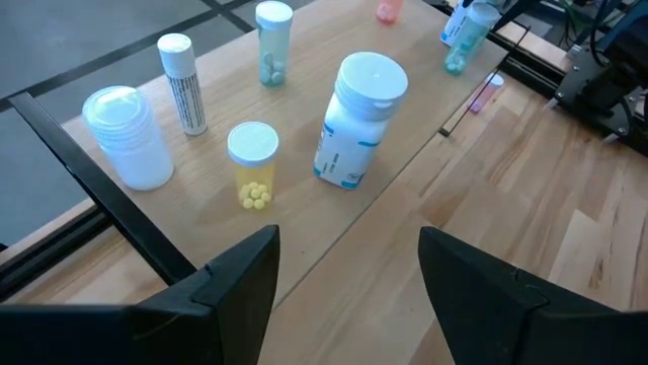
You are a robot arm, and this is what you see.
Is the pixel column number of the white tube higher than that of the image's centre column?
No
If you packed items into a bag while scanning the picture left to right, would the yellow bottle at (253,166) go in after the big white bottle at (356,121)?
No
A hand sweeping in sideways from the left side of the frame would come level with which one first, the big white bottle at (356,121) or the white tube?
The white tube
Picture a shutter sliding up over the image from the bottom. Which gets covered first: the yellow bottle at (253,166) or the green vial?
The yellow bottle
